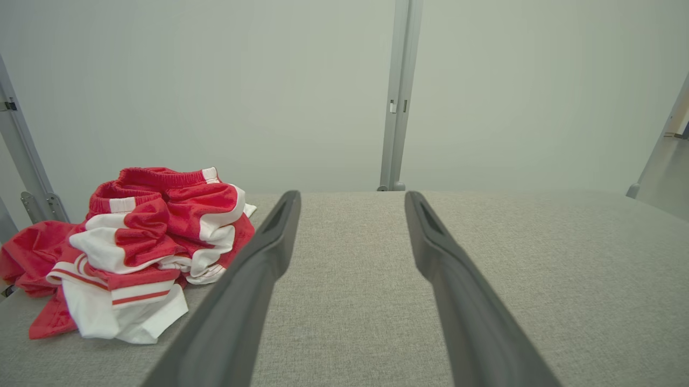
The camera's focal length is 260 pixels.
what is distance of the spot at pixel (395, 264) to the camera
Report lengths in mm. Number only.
317
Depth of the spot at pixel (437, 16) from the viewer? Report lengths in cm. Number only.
68.0
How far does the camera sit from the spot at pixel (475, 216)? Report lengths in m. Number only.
0.427
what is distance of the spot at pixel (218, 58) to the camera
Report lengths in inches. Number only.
25.9
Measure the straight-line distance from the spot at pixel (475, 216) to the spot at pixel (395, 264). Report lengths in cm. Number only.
19.2
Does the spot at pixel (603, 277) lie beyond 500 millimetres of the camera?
no
